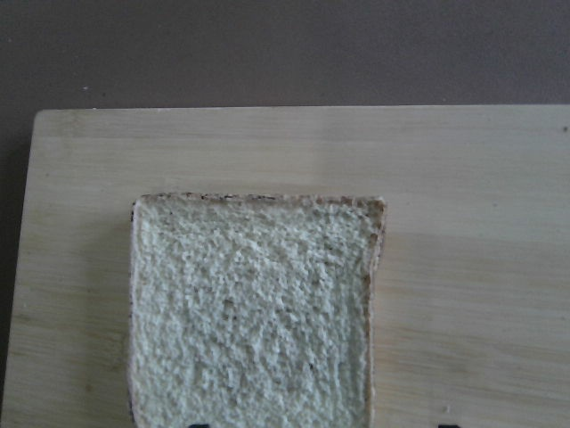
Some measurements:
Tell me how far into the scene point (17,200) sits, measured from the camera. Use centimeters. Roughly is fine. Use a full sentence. The distance between the lens and point (17,200) is 23 cm.
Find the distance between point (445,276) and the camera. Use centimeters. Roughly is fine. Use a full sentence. From the lens, point (445,276) is about 17 cm away.
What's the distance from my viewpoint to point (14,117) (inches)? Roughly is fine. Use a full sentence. In this image, the depth of point (14,117) is roughly 9 in.
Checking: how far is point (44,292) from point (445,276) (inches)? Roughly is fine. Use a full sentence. Point (44,292) and point (445,276) sit about 8 in from each other.
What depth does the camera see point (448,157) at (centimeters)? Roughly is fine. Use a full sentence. In camera coordinates, point (448,157) has a depth of 17 cm.
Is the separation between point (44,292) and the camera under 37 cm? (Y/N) Y.
